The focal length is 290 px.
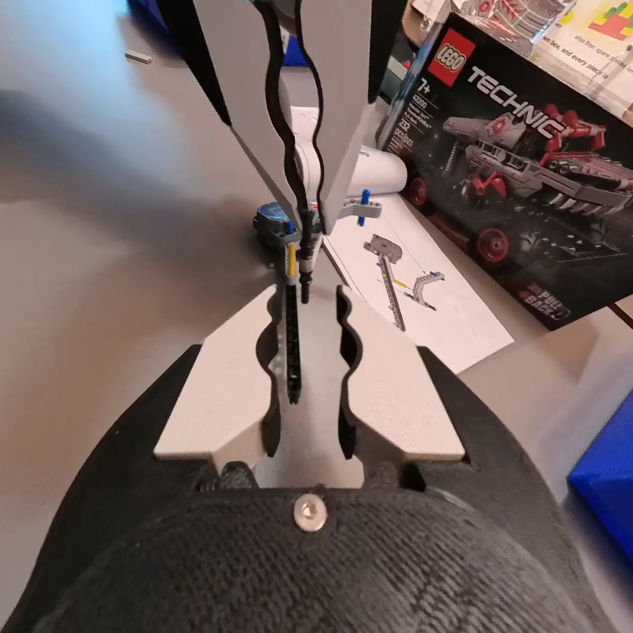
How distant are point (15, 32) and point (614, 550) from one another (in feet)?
2.180

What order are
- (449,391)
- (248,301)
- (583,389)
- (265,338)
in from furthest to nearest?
(583,389) > (248,301) > (265,338) > (449,391)

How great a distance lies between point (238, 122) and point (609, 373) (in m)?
0.379

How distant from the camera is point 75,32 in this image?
305mm

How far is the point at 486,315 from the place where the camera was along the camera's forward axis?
0.271 m

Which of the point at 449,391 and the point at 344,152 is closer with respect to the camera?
the point at 449,391

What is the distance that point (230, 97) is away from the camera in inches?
4.65

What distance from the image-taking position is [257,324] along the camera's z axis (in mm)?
102

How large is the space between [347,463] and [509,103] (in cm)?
29.9

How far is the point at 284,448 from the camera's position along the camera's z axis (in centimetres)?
16.3

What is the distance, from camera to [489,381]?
23.4 centimetres

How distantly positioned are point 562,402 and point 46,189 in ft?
1.419

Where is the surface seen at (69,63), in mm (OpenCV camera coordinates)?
(-248, -253, 276)

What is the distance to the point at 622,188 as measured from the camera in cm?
21.2

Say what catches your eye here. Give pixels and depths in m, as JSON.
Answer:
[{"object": "blue-grey motor block", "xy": [269, 219], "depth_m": 0.210}]

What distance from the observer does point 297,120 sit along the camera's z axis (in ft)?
1.147

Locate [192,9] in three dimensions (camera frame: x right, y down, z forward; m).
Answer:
(-0.046, -0.112, 0.102)

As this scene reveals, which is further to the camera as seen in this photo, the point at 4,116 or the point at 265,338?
the point at 4,116
